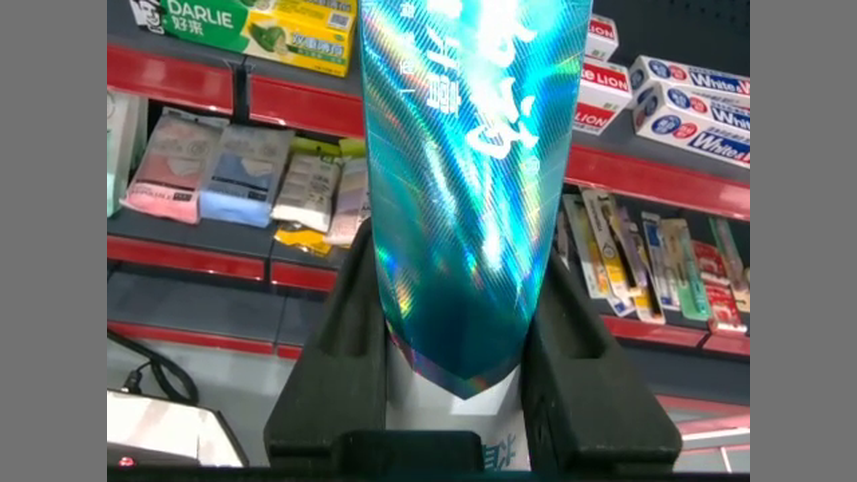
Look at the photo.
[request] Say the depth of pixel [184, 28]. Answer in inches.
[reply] 14.9 inches
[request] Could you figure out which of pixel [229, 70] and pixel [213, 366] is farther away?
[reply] pixel [213, 366]
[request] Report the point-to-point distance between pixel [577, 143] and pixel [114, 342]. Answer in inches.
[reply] 46.2 inches
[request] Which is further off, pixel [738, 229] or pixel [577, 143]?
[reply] pixel [738, 229]
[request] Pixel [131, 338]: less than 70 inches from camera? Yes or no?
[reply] yes
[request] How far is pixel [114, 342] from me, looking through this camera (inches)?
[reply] 41.7 inches
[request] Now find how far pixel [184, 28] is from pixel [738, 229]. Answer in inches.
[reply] 47.0 inches
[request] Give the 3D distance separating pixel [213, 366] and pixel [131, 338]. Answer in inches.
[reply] 8.2 inches
